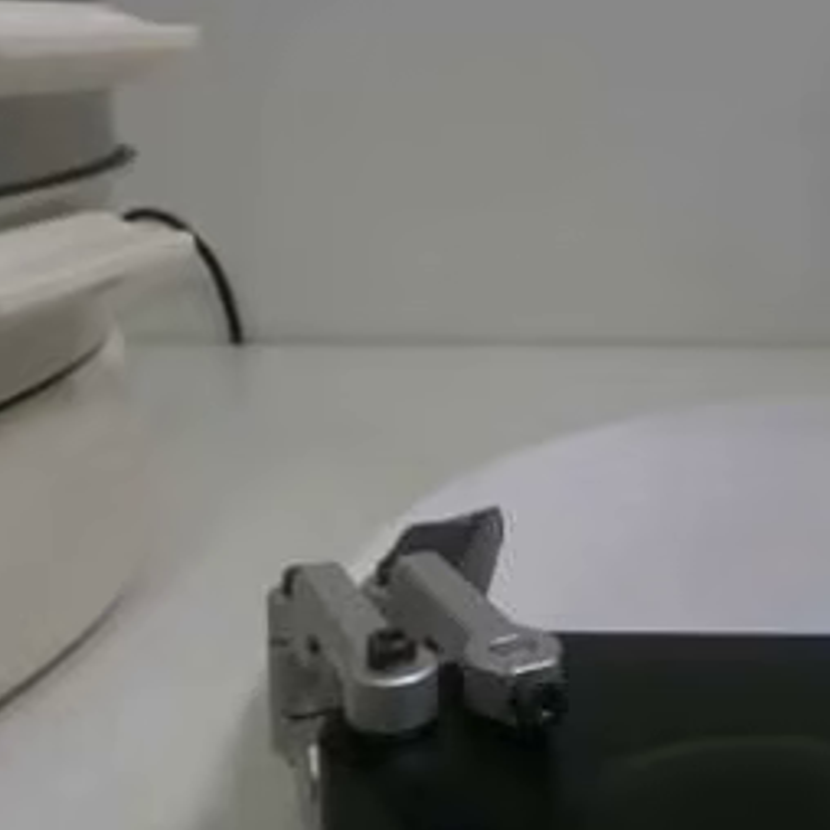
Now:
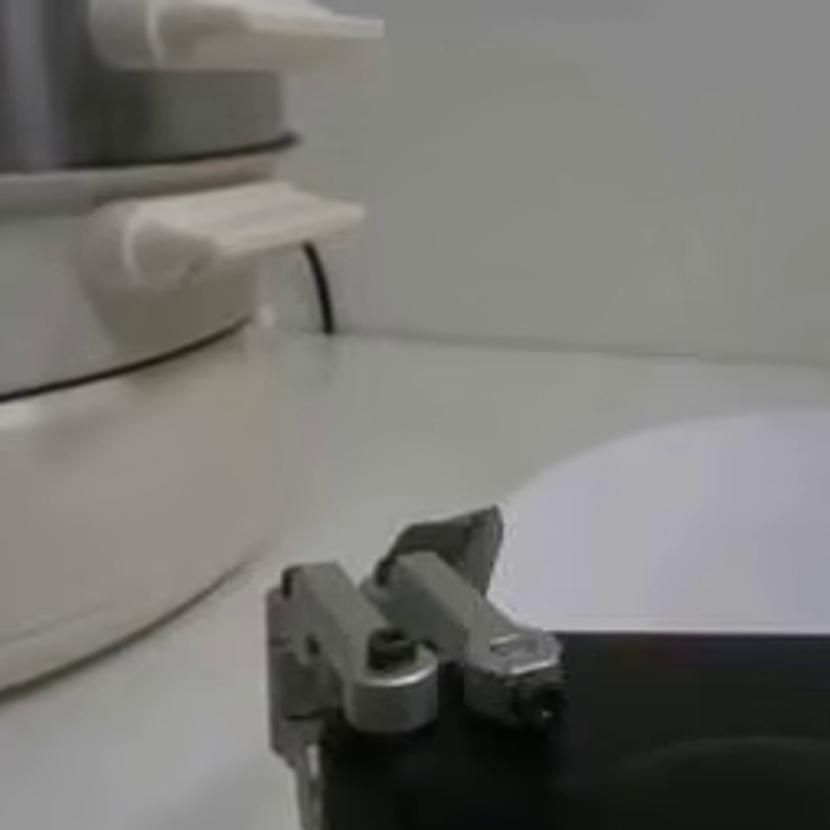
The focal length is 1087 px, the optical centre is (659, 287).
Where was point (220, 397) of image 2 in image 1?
[43, 455]
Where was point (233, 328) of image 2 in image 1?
[66, 371]
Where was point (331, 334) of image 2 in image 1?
[238, 342]
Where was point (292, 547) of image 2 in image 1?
[156, 601]
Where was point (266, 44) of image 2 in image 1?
[29, 68]
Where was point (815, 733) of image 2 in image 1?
on the gripper
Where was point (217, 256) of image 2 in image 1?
out of view
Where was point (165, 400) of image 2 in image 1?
out of view
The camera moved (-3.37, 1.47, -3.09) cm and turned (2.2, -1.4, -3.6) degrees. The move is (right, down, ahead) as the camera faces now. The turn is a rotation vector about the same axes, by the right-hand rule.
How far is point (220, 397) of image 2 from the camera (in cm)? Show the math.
Match in image 1: (43, 455)
Lens distortion: small
Corrected for the turn = (43, 455) rotated by (-2.2, 1.4, 3.6) degrees = (64, 457)
Shift in x = 64 - 220 = -156 px
Pixels from centre = 64 - 659 = -595 px
Depth = (focal length * move right - pixels from centre * move ahead) / shift = (1087 * (-3.37) - (-595) * (-3.09)) / (-156) = (-3663.19 - 1838.55) / (-156) = -5501.74 / (-156) = 35.3 cm
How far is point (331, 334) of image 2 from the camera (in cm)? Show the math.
Match in image 1: (238, 342)
Lens distortion: small
Corrected for the turn = (238, 342) rotated by (-2.2, 1.4, 3.6) degrees = (263, 358)
Shift in x = 263 - 331 = -68 px
Pixels from centre = 263 - 659 = -396 px
Depth = (focal length * move right - pixels from centre * move ahead) / shift = (1087 * (-3.37) - (-396) * (-3.09)) / (-68) = (-3663.19 - 1223.64) / (-68) = -4886.83 / (-68) = 71.9 cm
